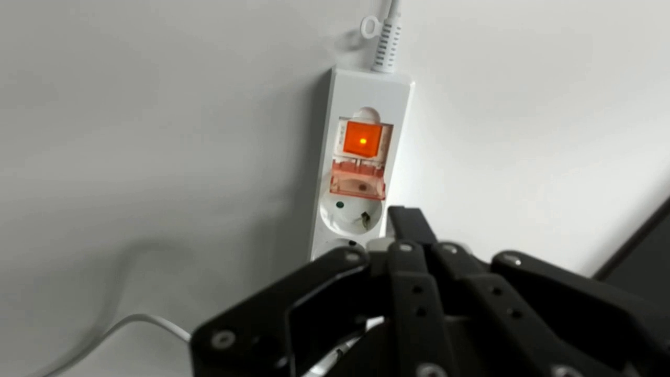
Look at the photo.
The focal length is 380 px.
From the lens, the big switch at (363,140) is about 0.233 meters away.
Point (480,248) sits deeper in the scene than point (460,351), by 0.216 meters.
For point (609,222) versus point (347,157), the deeper object is point (609,222).
Along the camera's viewing axis, point (564,244) is 0.298 meters out.
From the lens, point (4,173) is about 0.290 meters away.
The estimated distance from point (460,351) to the big switch at (363,140) is 0.162 meters.
